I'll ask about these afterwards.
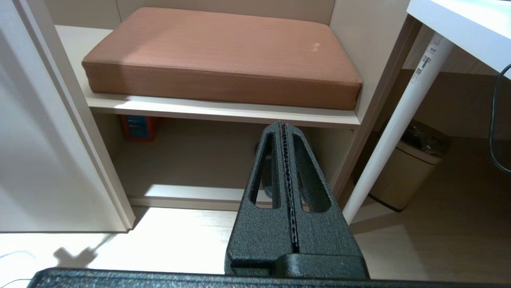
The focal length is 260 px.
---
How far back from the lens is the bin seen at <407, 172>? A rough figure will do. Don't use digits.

eighty-five centimetres

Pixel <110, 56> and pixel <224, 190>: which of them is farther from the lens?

pixel <224, 190>

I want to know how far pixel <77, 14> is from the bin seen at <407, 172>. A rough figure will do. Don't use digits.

one hundred thirty centimetres

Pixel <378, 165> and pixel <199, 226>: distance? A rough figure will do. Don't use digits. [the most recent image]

fifty-nine centimetres

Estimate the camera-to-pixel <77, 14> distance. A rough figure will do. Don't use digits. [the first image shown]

ninety-three centimetres

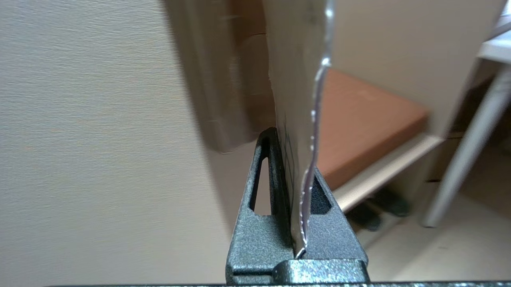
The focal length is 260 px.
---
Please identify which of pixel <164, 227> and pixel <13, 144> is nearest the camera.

pixel <13, 144>

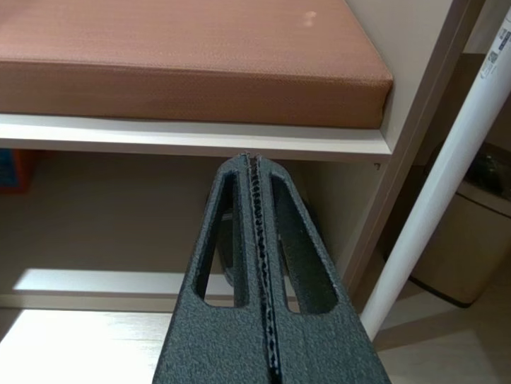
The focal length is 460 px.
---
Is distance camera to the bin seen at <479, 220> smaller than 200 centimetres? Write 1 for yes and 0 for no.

1

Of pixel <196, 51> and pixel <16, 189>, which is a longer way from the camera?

pixel <16, 189>

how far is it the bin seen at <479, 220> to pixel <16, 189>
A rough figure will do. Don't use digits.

ninety-six centimetres

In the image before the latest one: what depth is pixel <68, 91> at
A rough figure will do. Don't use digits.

thirteen centimetres

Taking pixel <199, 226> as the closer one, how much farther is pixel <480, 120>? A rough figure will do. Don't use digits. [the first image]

forty-four centimetres

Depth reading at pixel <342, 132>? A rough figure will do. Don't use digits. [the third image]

seventy centimetres

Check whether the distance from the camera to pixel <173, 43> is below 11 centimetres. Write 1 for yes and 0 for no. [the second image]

0

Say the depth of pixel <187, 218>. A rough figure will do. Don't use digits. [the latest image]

one hundred one centimetres

